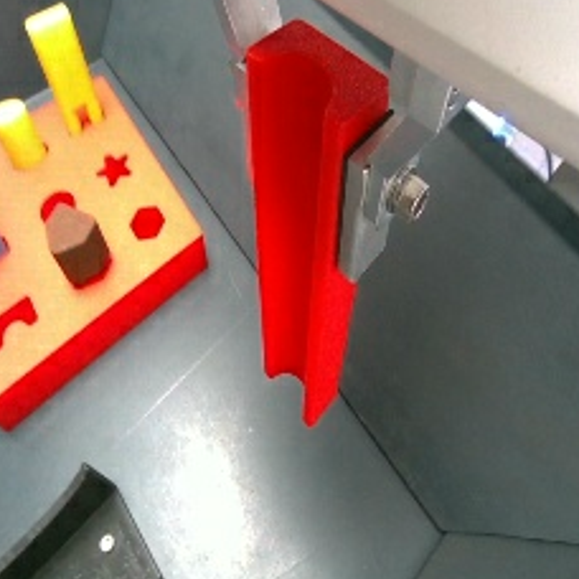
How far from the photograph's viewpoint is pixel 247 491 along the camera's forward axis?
372 millimetres

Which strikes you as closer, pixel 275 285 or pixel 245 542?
pixel 275 285

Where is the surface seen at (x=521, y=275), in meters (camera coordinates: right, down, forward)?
(0.185, -0.008, 0.310)

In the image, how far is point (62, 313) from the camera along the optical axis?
37.2 centimetres

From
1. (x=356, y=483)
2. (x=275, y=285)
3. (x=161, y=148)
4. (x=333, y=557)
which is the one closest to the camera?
(x=275, y=285)

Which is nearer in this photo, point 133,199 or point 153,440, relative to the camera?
point 153,440

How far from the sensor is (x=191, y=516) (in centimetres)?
36.1

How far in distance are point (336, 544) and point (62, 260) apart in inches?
12.19

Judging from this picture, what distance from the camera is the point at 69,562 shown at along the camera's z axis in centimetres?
33.6

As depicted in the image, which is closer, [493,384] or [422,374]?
[493,384]

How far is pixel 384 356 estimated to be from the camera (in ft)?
1.236

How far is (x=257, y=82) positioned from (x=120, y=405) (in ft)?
1.104

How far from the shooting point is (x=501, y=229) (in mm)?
316

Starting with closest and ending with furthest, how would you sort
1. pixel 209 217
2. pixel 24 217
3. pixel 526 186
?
pixel 526 186, pixel 24 217, pixel 209 217

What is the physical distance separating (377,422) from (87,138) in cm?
39.7

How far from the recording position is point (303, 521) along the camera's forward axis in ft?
1.197

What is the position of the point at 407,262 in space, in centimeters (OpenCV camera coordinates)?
(10.8, -1.8, 35.9)

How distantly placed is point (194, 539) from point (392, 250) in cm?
26.6

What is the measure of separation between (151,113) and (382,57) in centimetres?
31.8

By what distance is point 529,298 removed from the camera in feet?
1.010

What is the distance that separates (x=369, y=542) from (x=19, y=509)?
0.315 m

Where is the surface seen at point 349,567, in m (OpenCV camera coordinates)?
(0.053, 0.186, 0.352)

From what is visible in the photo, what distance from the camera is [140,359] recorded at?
413 millimetres
